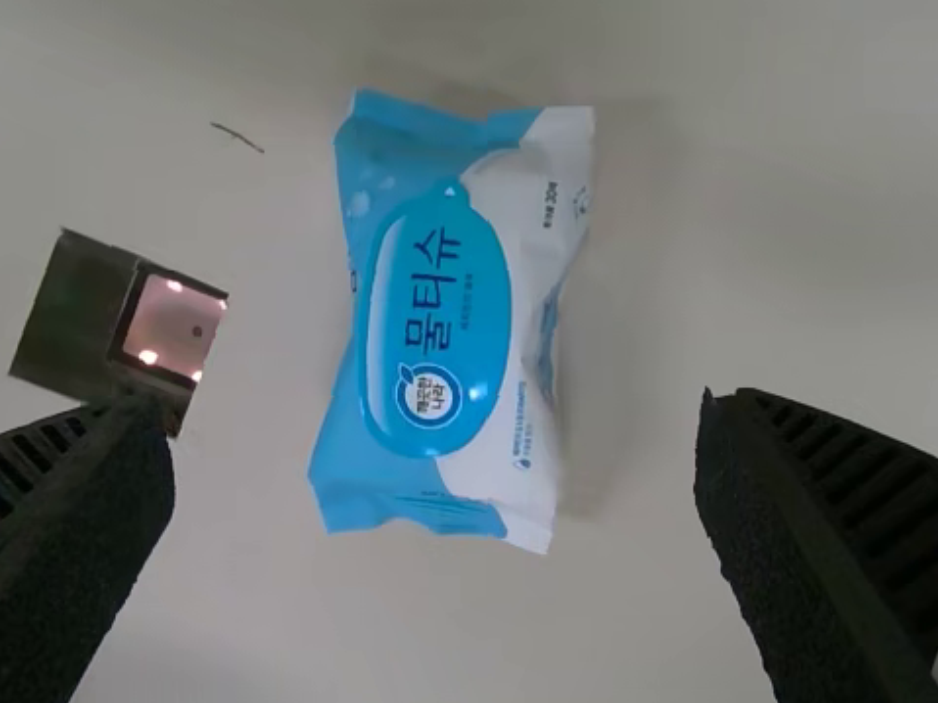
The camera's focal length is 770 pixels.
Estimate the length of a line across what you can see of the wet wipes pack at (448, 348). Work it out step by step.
Actual span: about 14.0 cm
Edges: (434, 531), (467, 119)
Apparent span = sqrt((467 - 434)^2 + (531 - 119)^2) = 413 px
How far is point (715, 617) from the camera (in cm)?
28.5
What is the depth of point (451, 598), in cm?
28.8
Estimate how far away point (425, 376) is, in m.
0.23
